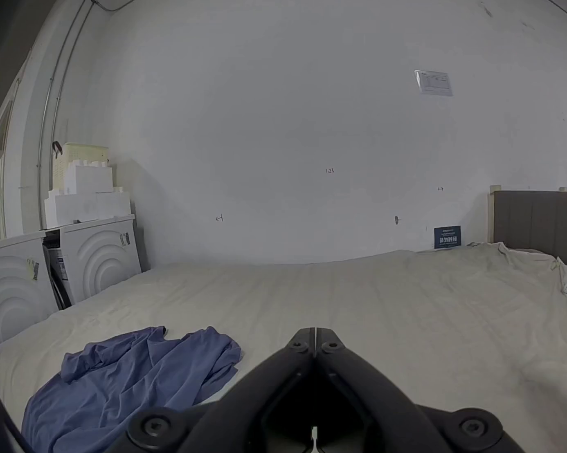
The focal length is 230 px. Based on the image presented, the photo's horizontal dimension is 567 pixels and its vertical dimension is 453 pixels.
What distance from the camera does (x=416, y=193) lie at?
1.081 m

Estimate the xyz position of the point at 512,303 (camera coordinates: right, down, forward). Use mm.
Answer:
(608, 213, 387)

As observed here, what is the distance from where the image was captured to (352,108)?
1095 millimetres

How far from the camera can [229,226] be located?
4.295 feet

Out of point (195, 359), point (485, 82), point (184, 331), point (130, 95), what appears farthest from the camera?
point (130, 95)

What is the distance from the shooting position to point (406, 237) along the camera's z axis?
1118 millimetres

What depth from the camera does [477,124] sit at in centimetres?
94.0

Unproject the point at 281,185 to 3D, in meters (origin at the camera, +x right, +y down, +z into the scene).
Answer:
(-0.012, -0.220, 1.221)

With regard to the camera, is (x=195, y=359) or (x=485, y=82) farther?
(x=485, y=82)

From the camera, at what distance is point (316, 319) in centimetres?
57.2

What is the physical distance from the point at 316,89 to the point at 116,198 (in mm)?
1351

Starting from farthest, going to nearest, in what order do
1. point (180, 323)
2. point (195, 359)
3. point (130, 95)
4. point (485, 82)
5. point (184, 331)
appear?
point (130, 95) > point (485, 82) > point (180, 323) > point (184, 331) > point (195, 359)

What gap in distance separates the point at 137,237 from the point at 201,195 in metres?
0.640

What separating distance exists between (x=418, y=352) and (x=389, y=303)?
22.8 cm

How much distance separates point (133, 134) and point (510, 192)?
2328mm

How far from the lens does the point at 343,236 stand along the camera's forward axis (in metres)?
1.186

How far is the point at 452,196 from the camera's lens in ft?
3.400

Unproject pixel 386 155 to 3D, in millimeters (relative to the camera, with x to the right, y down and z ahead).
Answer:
(528, -378, 1091)

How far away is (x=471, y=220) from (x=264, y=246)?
3.966 ft

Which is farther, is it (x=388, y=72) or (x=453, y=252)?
(x=388, y=72)

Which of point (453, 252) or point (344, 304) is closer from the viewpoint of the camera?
point (344, 304)

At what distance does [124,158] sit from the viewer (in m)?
1.427

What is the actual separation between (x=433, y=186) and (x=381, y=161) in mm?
326
